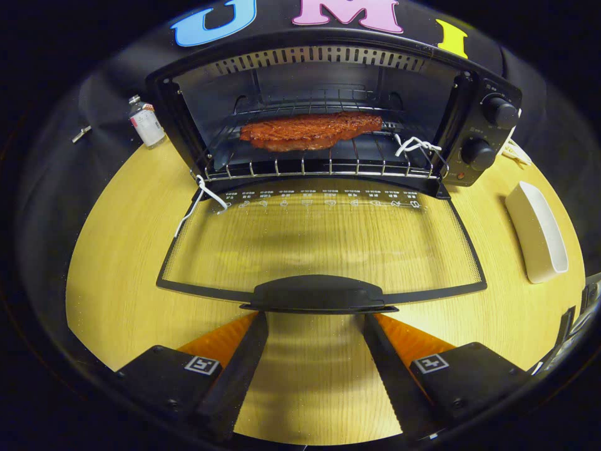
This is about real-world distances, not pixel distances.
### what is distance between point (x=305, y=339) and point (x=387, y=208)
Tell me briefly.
The distance is about 158 mm.

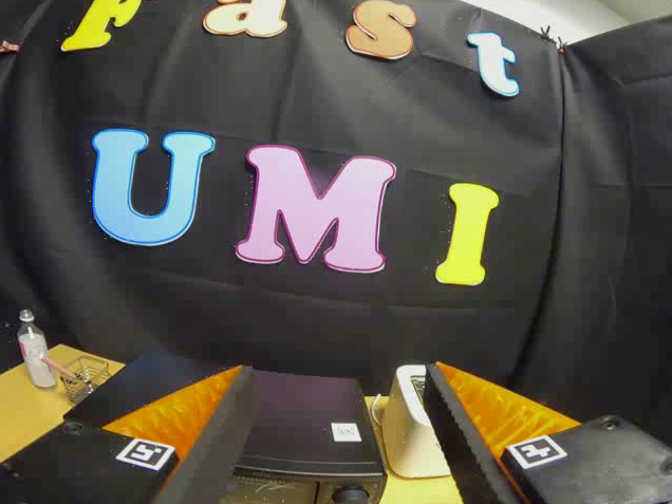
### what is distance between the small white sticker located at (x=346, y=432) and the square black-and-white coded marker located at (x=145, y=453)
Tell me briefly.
The distance is about 299 mm.

